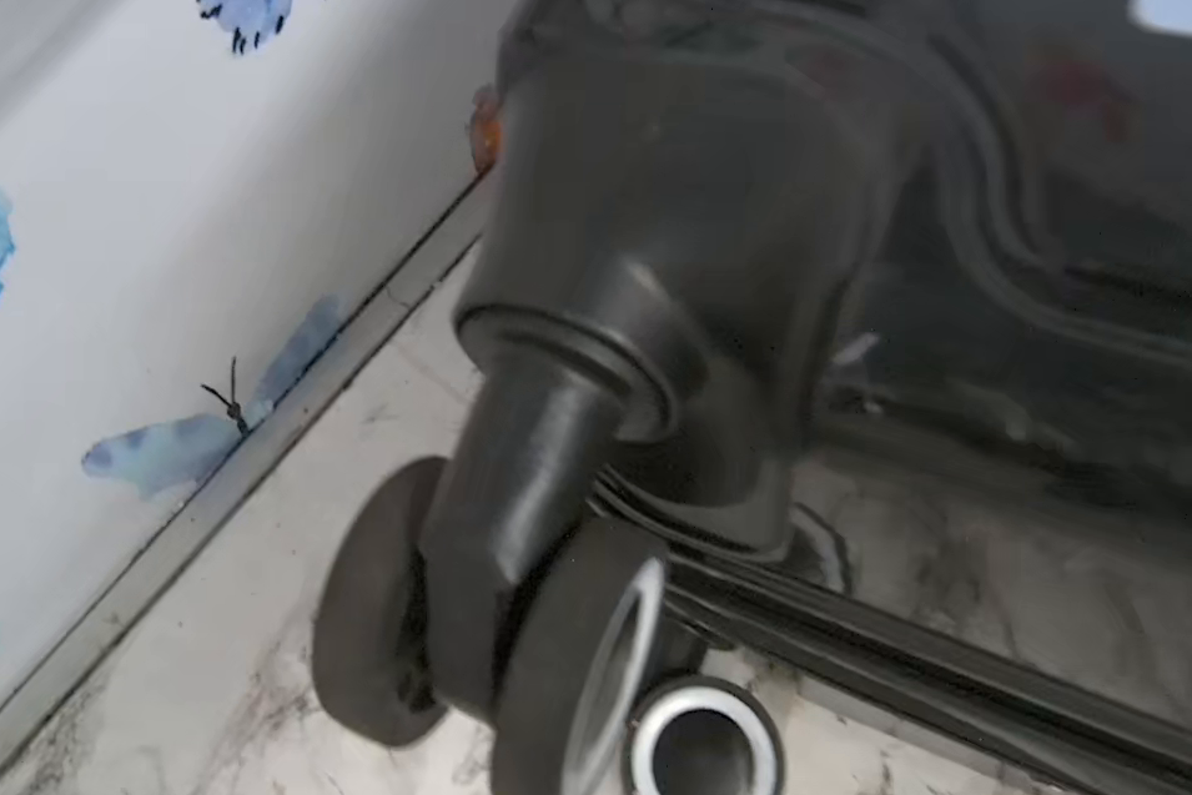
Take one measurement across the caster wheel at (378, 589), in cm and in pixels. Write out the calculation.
True size ≈ 4.5 cm
Edges: (378, 488), (378, 741)
Size in pixels = 741 - 488 = 253 px
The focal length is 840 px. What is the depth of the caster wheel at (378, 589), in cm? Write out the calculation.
Depth = focal length * true size / size in pixels = 840 * 4.5 / 253 = 14.9 cm
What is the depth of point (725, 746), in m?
0.300
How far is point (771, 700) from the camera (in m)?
0.316
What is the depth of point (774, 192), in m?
0.128
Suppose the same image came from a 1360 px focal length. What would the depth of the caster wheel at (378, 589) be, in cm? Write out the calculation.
Depth = focal length * true size / size in pixels = 1360 * 4.5 / 253 = 24.2 cm
